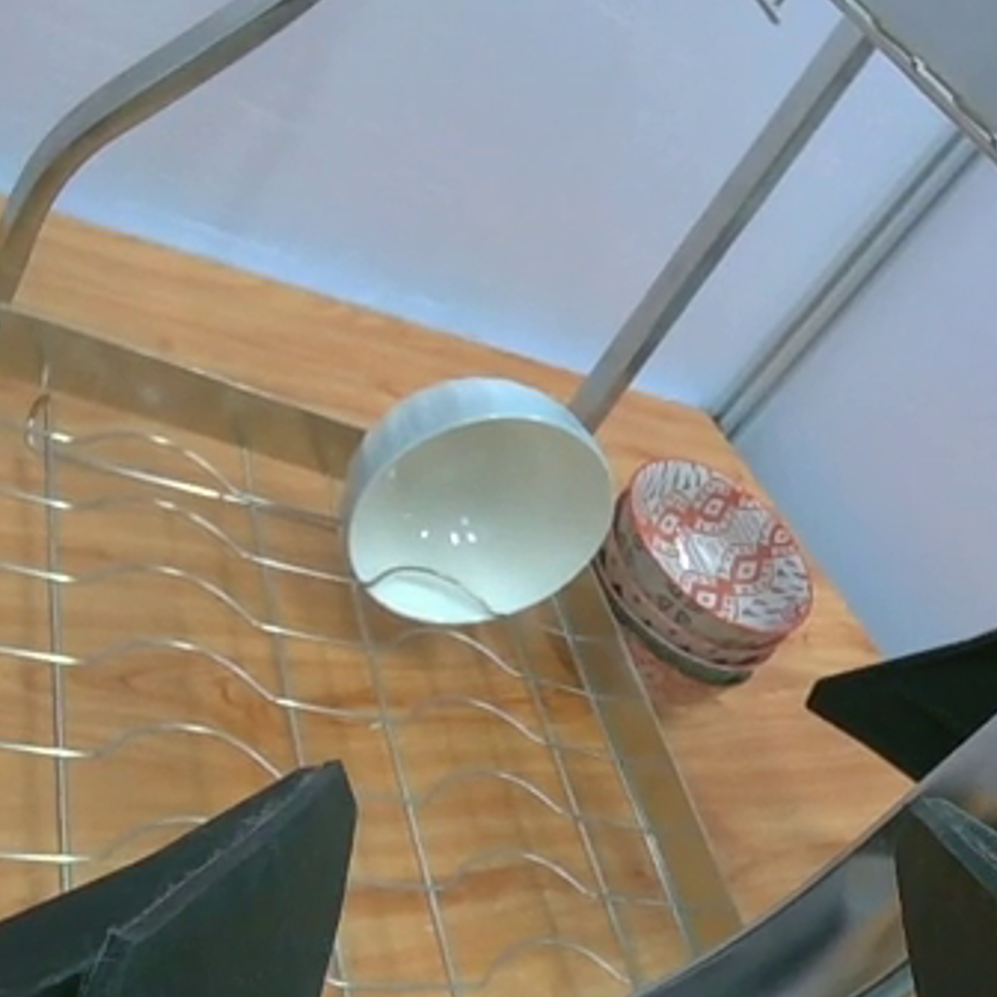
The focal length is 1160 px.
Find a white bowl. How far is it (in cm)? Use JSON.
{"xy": [479, 488], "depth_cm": 51.1}
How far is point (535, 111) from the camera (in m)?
0.76
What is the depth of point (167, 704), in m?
0.45
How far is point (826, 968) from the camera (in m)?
0.15
